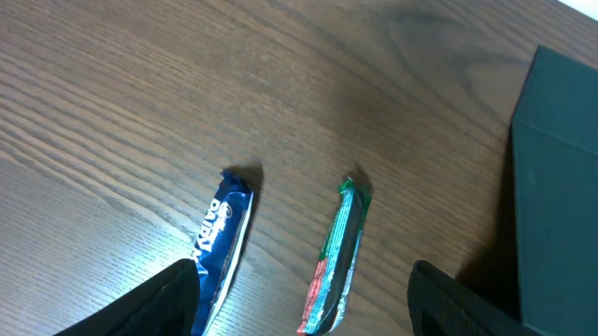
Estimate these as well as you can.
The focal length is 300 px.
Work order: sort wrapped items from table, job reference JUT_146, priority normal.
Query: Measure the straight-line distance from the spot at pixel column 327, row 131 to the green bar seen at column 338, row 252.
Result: 10.5 centimetres
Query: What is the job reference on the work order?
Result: JUT_146
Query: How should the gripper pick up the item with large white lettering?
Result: Grip it gently across its narrow sides so it isn't crushed or bent.
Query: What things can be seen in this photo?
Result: Blue wrapped bar, dark green-ended wrapped bar, dark box-like object, wooden surface, gripper fingers
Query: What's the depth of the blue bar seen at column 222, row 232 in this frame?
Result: 24.1 centimetres
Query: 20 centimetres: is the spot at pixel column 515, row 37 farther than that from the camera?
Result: yes
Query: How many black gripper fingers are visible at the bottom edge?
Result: Two
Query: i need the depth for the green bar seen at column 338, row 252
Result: 24.1 centimetres
